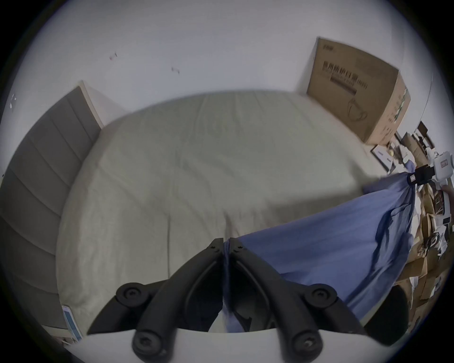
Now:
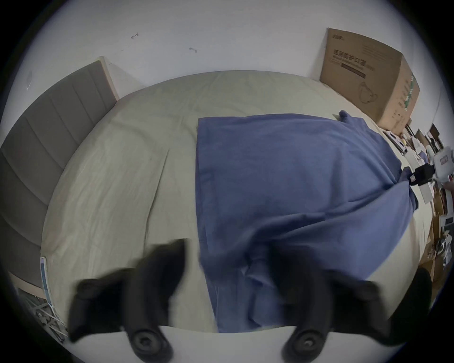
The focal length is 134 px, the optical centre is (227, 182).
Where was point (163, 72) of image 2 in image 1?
[146, 96]
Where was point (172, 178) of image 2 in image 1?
[176, 258]
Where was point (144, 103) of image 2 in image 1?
[129, 145]
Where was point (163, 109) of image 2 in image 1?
[150, 162]
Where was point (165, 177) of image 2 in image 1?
[170, 257]
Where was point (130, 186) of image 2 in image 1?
[141, 261]
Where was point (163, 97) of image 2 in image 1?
[148, 139]
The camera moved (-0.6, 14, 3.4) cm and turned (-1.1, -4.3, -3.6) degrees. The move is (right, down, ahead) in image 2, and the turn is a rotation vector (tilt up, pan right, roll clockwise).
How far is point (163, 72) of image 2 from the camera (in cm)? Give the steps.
In image 1: (146, 96)
Lens distortion: too large to triangulate
Estimated depth ≈ 59.3 cm
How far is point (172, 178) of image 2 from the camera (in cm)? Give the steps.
In image 1: (176, 258)
Lens distortion: too large to triangulate
Estimated depth ≈ 19.2 cm
